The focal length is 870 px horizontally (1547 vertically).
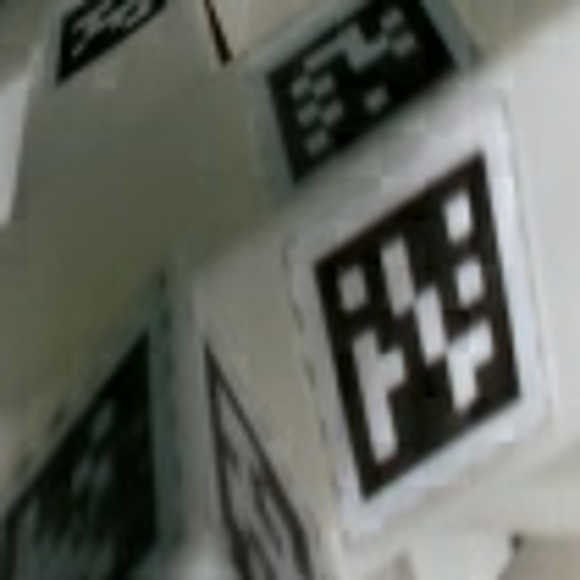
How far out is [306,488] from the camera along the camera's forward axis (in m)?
0.104

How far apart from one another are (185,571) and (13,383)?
0.127 ft

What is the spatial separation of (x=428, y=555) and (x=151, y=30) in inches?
3.93

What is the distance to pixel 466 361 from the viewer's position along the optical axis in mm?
103

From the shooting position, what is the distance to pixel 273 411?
100mm

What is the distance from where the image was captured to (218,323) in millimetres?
96

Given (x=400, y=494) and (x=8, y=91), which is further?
(x=8, y=91)

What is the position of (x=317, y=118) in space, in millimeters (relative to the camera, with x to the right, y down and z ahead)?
(3, -11, 104)

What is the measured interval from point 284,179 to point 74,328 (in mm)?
26

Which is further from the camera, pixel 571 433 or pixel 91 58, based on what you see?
pixel 91 58

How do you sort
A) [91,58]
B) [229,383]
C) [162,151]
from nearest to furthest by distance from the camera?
[229,383] < [162,151] < [91,58]

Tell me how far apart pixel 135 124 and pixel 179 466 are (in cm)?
5.2

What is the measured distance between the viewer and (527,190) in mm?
98

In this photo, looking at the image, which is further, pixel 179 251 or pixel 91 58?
pixel 91 58

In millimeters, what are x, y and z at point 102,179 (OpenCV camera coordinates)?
(-25, -8, 114)

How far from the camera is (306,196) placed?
9.5 centimetres

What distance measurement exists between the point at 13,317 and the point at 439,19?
0.182ft

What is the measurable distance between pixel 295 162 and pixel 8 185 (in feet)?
0.275

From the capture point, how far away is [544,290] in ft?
0.335

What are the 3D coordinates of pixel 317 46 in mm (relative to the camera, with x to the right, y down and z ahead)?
(4, -18, 113)

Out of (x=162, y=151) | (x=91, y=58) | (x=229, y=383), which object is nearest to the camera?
(x=229, y=383)

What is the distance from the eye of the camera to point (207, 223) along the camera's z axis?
0.328 ft

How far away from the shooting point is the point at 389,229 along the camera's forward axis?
0.318 feet
